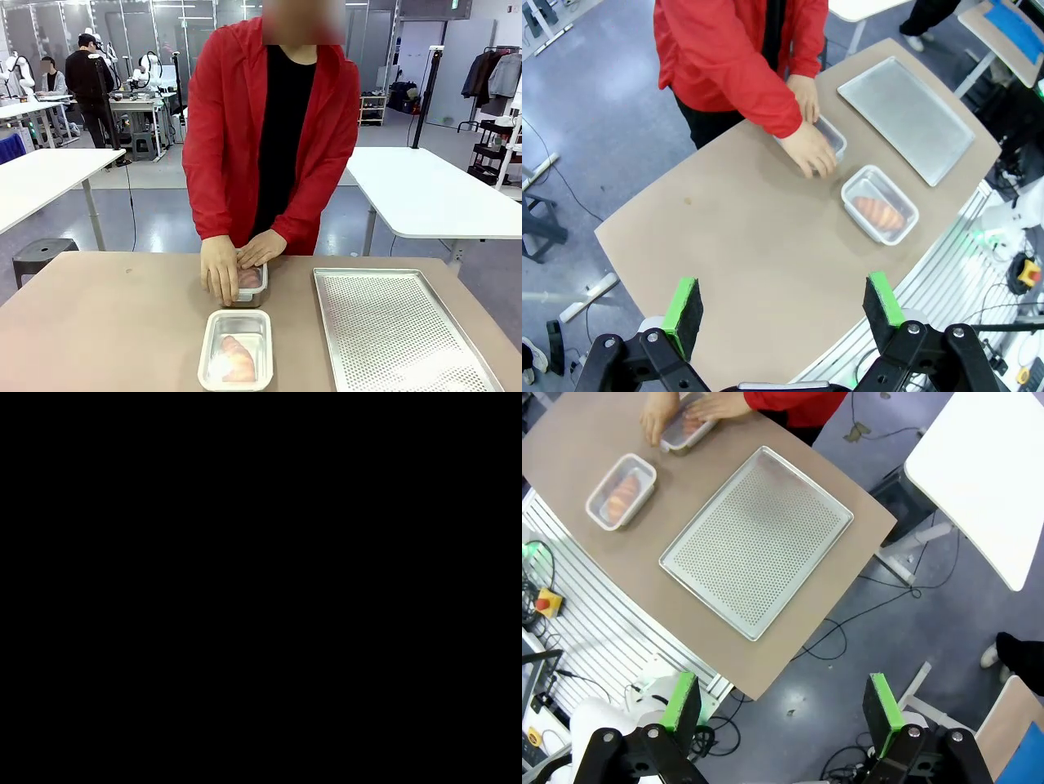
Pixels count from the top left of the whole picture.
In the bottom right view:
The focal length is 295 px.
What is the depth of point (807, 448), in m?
0.728
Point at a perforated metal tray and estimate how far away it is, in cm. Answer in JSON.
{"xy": [759, 539], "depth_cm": 70.6}
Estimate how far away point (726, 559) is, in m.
0.696
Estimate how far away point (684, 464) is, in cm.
69.6
